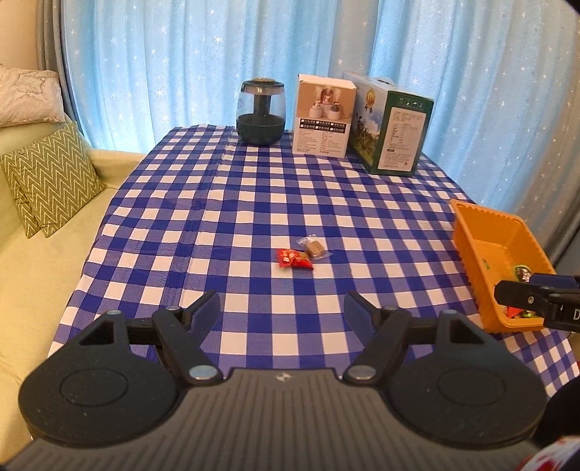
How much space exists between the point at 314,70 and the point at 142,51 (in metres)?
0.681

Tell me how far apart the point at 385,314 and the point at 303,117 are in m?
0.569

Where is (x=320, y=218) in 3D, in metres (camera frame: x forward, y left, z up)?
(0.449, -0.063, 0.018)

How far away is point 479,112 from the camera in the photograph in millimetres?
693

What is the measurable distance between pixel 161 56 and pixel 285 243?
2.949 ft

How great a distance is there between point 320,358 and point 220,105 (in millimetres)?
918

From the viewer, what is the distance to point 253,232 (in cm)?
41.0

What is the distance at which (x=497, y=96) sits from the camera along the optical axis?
0.625 meters

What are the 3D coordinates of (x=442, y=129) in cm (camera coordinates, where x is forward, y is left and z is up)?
(80.7, -57.4, 36.0)

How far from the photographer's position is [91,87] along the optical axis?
90.8 centimetres

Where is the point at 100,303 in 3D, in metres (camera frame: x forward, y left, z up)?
(0.279, 0.232, -0.094)

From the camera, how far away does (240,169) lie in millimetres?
553

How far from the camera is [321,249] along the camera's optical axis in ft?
1.256

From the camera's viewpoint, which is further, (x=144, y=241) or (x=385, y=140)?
(x=385, y=140)

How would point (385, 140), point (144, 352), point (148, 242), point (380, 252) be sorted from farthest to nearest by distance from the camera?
point (385, 140) > point (380, 252) > point (148, 242) > point (144, 352)

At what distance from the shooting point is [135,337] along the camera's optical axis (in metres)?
0.083

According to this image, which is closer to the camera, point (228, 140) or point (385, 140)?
point (385, 140)

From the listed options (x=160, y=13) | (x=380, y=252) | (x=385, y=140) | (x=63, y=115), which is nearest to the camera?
(x=380, y=252)

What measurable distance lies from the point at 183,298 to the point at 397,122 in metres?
0.521

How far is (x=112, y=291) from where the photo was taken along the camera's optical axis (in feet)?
0.970

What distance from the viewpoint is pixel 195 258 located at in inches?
14.09

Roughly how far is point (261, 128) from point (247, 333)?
1.613 feet

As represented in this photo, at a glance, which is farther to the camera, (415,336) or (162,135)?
(162,135)
